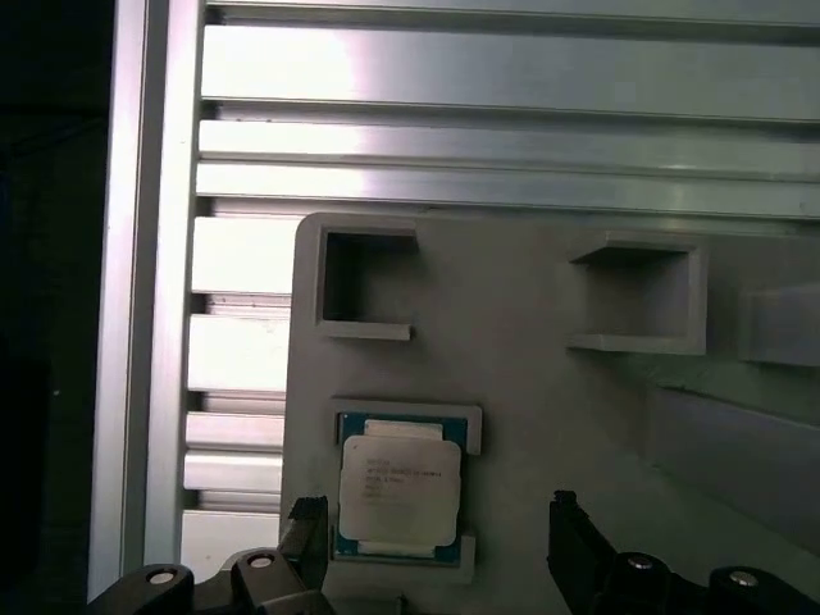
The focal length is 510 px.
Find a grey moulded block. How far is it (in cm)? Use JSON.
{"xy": [642, 287], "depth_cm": 19.2}
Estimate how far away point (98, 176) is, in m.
1.05
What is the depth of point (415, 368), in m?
0.20
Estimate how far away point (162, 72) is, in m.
0.21
